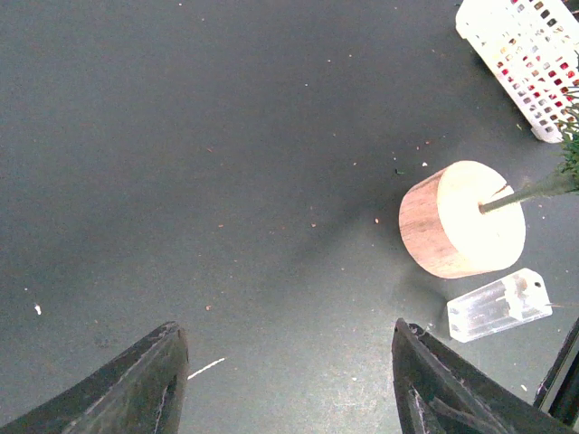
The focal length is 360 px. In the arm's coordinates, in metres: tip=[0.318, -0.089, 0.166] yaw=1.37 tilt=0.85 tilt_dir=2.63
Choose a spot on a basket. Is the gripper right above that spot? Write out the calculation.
Basket: pixel (526, 40)
Where the gripper would land: (216, 346)
Gap right in the image ≈ 0.293 m
Gap up in the image ≈ 0.308 m
Image right, in the arm's axes = (cos(yaw), sin(yaw)) = (cos(1.37), sin(1.37)) = (0.199, 0.980)
Image up, in the arm's axes = (-sin(yaw), cos(yaw)) = (-0.980, 0.199)
Move = gap right * image right + gap up * image up = 0.293 * (0.199, 0.980) + 0.308 * (-0.980, 0.199) = (-0.244, 0.348) m
Goal = tip + move = (0.318, -0.089) + (-0.244, 0.348) = (0.074, 0.259) m
Length of the move = sqrt((-0.244)^2 + 0.348^2) = 0.425 m
Lined up (within 0.02 m)? 0.425 >= 0.02, so no
